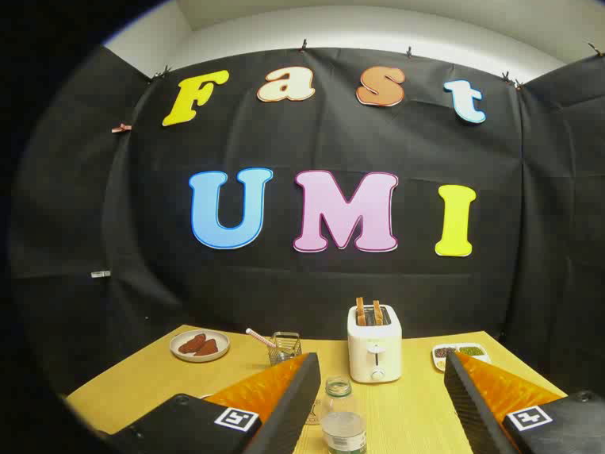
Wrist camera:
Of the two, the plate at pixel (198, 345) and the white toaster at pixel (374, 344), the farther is the plate.
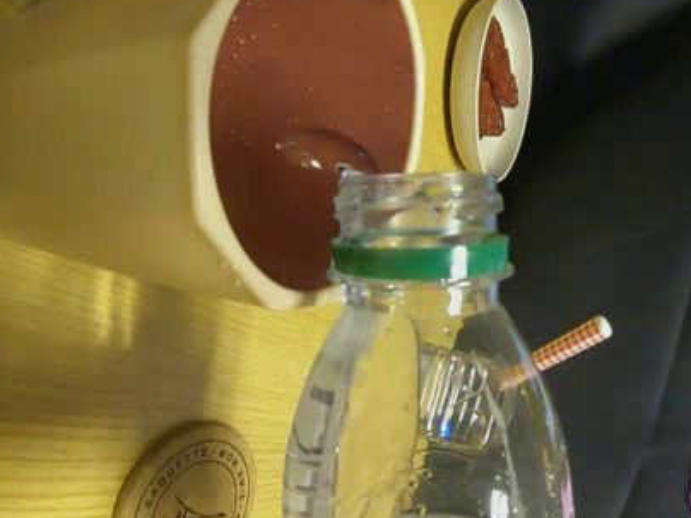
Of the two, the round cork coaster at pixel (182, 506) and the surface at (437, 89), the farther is the surface at (437, 89).
